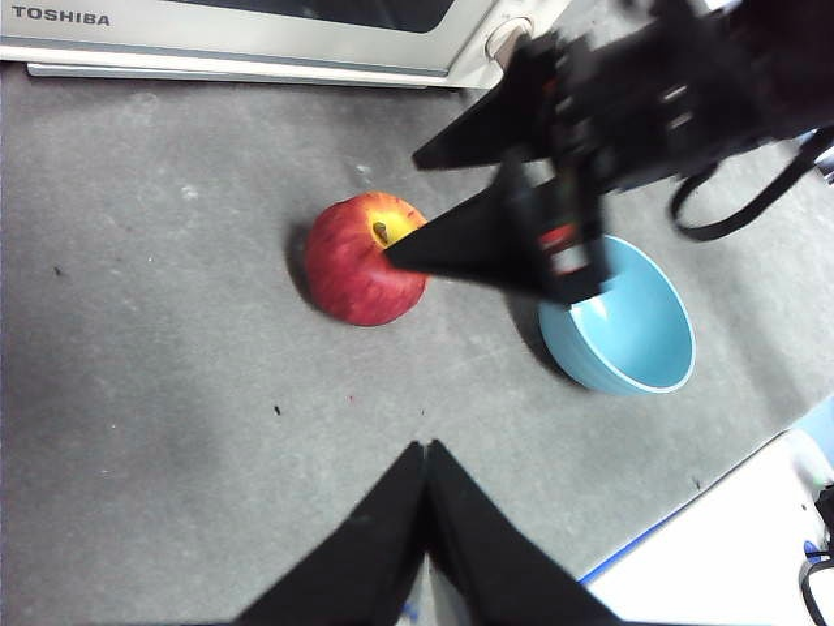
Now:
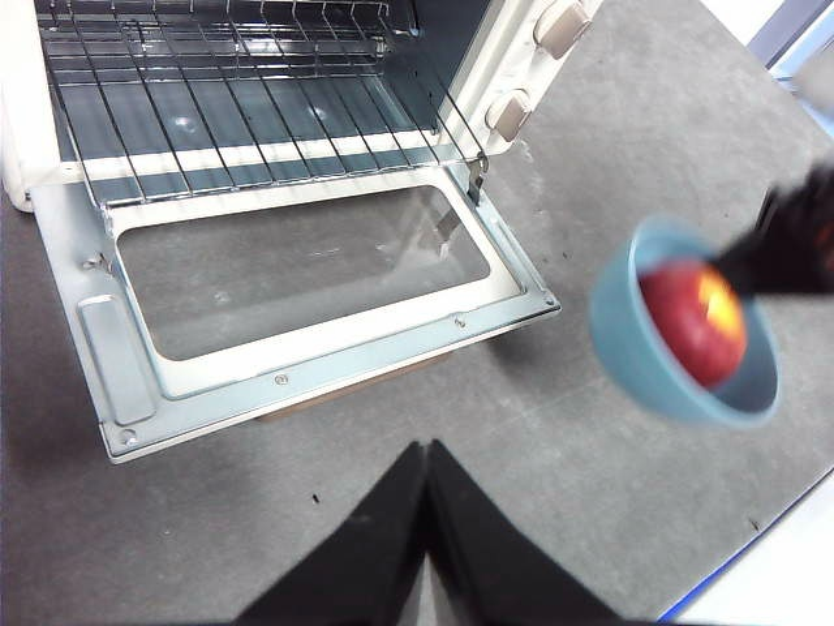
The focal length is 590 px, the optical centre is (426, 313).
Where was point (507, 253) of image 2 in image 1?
hidden
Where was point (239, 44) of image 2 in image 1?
out of view
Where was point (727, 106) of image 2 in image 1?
hidden
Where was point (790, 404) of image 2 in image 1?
[737, 377]
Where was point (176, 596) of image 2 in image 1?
[119, 494]
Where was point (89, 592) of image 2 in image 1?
[21, 480]
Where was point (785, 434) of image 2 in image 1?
[730, 404]
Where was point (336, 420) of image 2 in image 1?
[304, 334]
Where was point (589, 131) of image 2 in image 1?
hidden
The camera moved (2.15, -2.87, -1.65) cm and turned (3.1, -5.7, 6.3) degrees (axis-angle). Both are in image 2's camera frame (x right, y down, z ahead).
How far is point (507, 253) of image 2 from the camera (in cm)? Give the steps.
Match in image 1: hidden, so can't triangulate
Depth by eye ≈ 44.0 cm
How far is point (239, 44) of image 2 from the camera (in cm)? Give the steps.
Match in image 1: out of view, so can't triangulate
Depth by eye ≈ 45.8 cm
